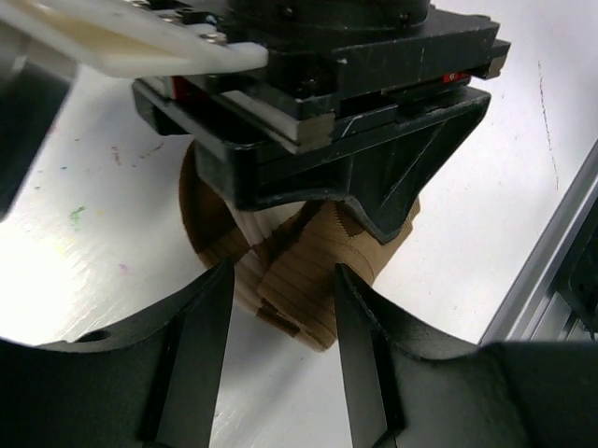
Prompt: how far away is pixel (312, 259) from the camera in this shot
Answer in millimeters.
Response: 159 millimeters

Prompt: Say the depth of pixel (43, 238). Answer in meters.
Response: 0.151 meters

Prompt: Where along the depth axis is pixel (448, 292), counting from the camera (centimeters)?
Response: 22.8 centimeters

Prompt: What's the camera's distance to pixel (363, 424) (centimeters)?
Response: 8.4 centimeters

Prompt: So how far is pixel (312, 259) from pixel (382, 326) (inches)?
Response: 3.0 inches

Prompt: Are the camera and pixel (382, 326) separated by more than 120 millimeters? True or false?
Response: false

